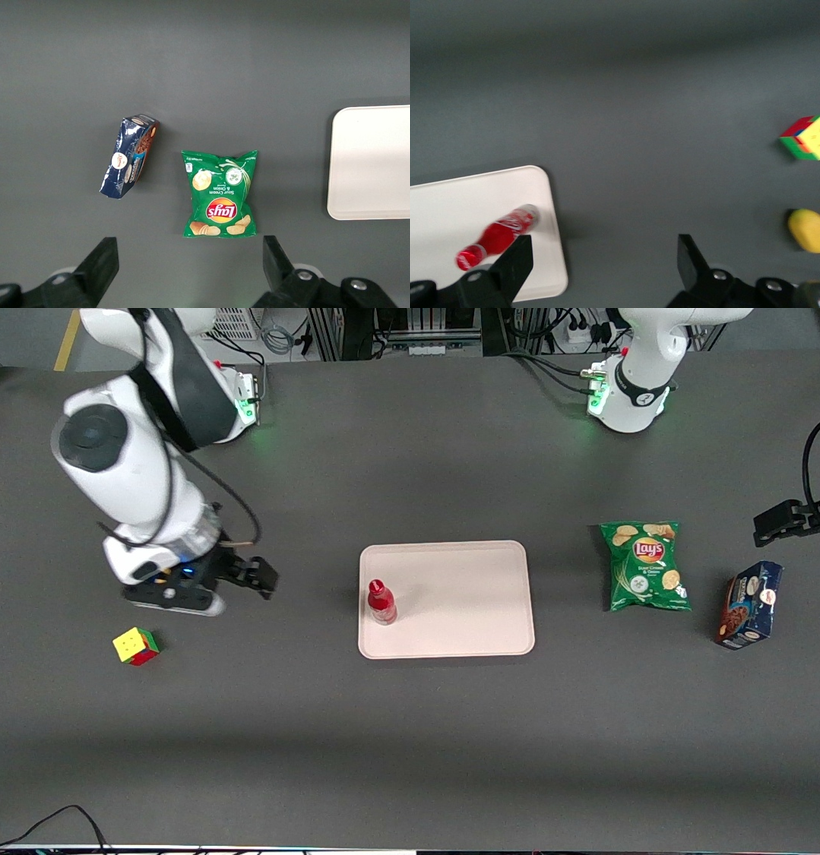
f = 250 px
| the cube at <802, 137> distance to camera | 16.2 inches. |
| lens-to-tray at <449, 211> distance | 19.8 inches. |
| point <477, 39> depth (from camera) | 19.2 inches. |
